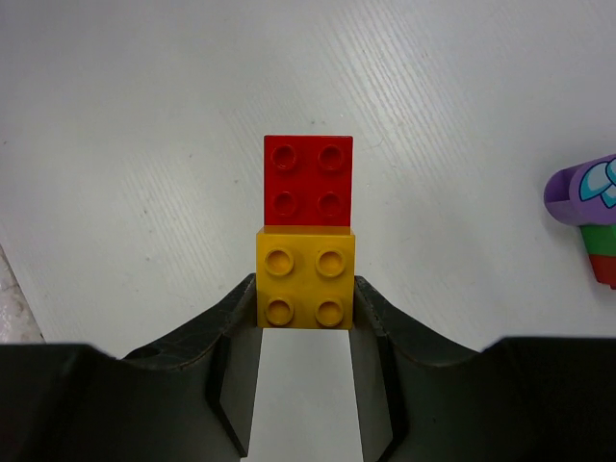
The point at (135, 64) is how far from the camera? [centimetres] 28.3 cm
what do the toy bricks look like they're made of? shiny hard plastic
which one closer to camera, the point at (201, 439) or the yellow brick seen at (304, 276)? the point at (201, 439)
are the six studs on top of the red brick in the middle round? they're round, but that red brick shows only four studs.
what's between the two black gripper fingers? a yellow brick is between the gripper fingers.
